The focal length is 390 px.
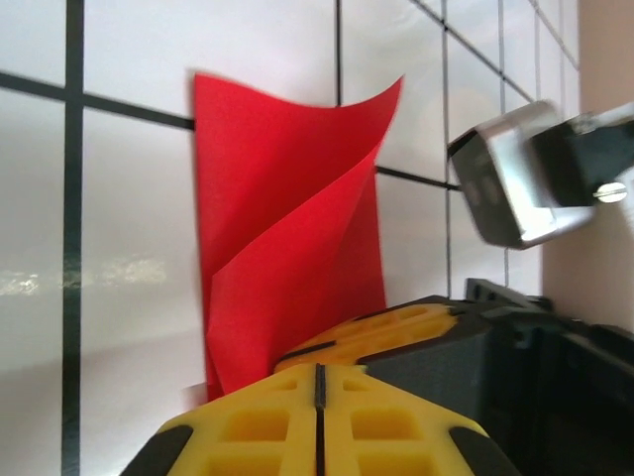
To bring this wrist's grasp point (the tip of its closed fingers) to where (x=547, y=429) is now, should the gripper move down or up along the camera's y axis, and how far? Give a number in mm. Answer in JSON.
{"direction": "down", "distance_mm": 20}

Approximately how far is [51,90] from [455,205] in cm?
21.6

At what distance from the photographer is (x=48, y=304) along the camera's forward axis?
0.300ft

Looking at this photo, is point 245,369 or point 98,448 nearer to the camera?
point 98,448

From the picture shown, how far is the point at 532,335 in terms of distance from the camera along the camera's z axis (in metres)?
0.110

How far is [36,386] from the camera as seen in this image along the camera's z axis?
89mm

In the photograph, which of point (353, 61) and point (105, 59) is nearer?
point (105, 59)

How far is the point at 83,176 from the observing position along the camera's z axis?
97 millimetres

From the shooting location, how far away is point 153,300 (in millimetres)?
109

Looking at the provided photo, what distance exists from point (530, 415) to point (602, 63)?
65.3cm

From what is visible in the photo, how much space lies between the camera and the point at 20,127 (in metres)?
0.088

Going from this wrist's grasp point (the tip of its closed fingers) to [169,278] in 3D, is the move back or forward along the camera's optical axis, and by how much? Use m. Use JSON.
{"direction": "forward", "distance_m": 0.019}

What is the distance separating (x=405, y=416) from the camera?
0.068m

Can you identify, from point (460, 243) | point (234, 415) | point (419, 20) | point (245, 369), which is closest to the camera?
point (234, 415)

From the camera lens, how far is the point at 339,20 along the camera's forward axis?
0.556 feet

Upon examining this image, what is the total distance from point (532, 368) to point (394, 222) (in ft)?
0.325

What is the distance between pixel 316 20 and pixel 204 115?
73mm

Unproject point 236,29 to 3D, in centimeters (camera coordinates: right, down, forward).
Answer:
(-2.7, -7.1, 13.1)

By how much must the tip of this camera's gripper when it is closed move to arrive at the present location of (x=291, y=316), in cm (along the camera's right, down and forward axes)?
(-1.0, -0.6, 4.9)

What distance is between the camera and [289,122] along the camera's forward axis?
0.145 meters

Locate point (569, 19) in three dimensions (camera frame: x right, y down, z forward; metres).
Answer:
(0.320, -0.278, 0.489)

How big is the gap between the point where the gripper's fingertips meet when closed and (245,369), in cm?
4.3

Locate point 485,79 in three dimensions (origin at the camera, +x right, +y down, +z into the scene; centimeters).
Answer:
(12.6, -11.8, 28.7)

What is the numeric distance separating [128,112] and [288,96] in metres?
0.061

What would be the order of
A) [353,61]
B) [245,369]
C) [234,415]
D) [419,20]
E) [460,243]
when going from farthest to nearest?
[460,243]
[419,20]
[353,61]
[245,369]
[234,415]

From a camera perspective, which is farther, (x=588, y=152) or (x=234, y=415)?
(x=588, y=152)
